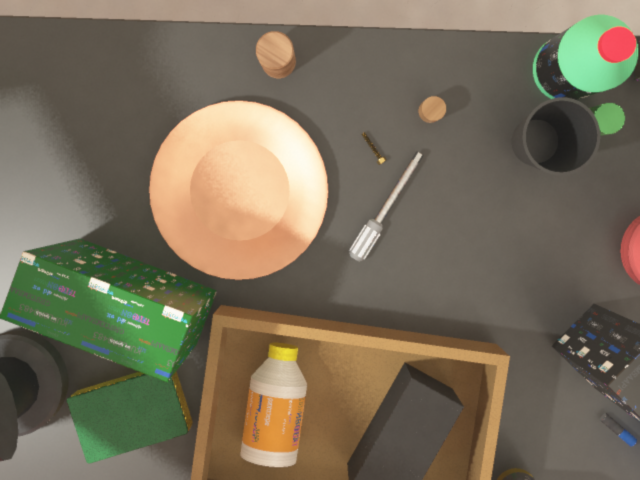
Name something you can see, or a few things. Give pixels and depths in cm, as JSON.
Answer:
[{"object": "sponge", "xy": [128, 414], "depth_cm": 101.9}, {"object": "box", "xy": [108, 305], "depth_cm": 84.9}]

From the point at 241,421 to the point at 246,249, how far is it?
0.187 meters

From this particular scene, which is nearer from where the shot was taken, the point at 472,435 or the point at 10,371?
the point at 10,371

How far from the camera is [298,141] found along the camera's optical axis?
1026mm

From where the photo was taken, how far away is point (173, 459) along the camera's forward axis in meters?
1.061

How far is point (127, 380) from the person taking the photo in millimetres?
1017

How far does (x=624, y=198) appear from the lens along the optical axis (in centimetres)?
104.3

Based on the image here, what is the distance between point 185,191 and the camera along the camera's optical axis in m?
1.038

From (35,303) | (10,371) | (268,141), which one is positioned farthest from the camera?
(268,141)

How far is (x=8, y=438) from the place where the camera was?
0.868 metres

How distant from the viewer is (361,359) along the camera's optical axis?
3.449 ft

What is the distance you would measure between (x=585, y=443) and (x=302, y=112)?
0.471 metres

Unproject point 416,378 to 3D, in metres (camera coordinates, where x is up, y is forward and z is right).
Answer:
(-0.139, 0.978, 0.097)

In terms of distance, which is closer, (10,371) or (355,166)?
(10,371)

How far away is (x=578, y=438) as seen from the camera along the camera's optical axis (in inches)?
41.68

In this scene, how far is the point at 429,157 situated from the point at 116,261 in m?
0.345

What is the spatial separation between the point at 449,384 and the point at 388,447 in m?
0.121

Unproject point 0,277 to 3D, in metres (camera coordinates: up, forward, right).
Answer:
(-0.040, 1.050, -0.344)
